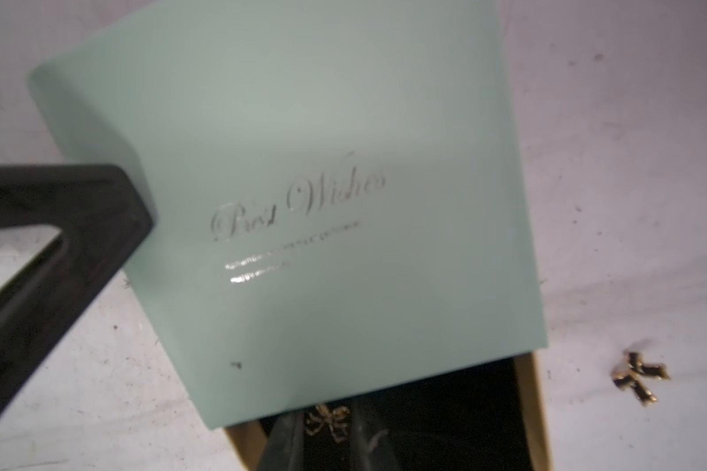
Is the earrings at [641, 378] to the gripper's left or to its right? Confirmed: right.
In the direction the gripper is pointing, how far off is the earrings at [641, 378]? Around 15 millimeters to go.
